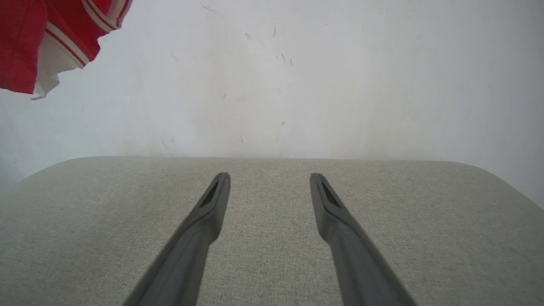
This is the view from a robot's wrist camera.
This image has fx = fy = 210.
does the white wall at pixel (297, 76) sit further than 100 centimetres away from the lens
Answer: no
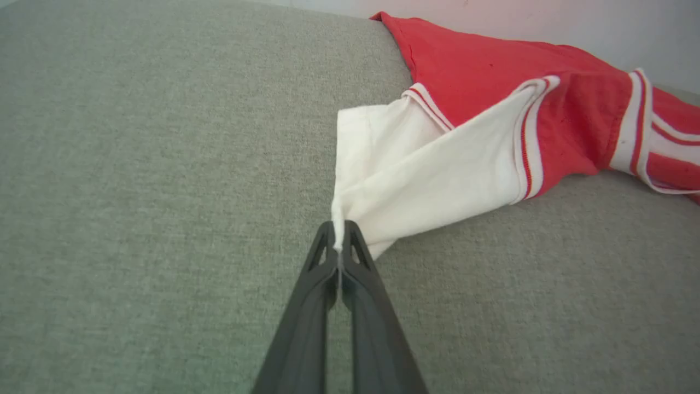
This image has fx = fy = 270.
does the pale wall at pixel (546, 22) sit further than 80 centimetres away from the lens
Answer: no
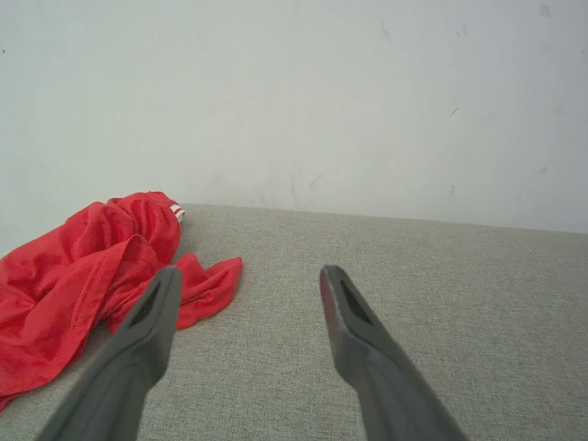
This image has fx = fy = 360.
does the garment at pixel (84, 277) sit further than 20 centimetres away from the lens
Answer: yes
